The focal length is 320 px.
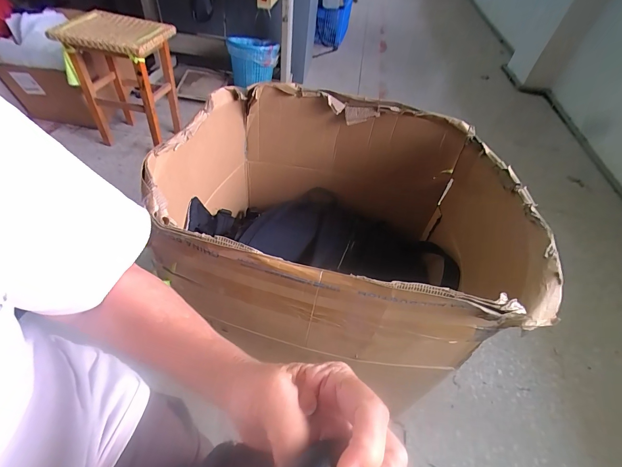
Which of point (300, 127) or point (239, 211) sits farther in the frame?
point (239, 211)

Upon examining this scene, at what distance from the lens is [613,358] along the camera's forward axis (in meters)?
1.03

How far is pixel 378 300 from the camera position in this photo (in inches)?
16.90

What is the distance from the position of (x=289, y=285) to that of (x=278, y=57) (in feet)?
6.62

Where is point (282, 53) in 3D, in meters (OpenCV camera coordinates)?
(-0.186, -1.163, 2.046)

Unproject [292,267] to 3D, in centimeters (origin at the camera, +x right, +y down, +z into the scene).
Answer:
(-2.5, 4.5, 42.0)

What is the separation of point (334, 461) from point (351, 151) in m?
0.84

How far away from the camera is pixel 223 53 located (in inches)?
85.95

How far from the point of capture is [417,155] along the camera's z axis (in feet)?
2.76

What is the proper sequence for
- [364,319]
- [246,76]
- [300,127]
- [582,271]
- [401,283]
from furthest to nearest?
1. [246,76]
2. [582,271]
3. [300,127]
4. [364,319]
5. [401,283]

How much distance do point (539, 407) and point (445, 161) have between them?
766mm

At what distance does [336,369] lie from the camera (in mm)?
188

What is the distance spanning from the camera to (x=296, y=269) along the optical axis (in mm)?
420

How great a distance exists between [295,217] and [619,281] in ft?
4.13

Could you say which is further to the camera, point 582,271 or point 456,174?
point 582,271

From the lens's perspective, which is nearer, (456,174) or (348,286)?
(348,286)

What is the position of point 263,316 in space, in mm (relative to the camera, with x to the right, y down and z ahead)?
(-80, 140, 532)

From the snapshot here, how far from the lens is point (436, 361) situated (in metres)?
0.56

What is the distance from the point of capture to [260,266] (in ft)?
1.40

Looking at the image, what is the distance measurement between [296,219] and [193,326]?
68.1 cm

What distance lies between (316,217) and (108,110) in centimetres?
140.0

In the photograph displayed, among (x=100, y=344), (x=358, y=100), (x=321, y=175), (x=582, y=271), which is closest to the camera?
(x=100, y=344)

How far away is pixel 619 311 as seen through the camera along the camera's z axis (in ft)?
3.65
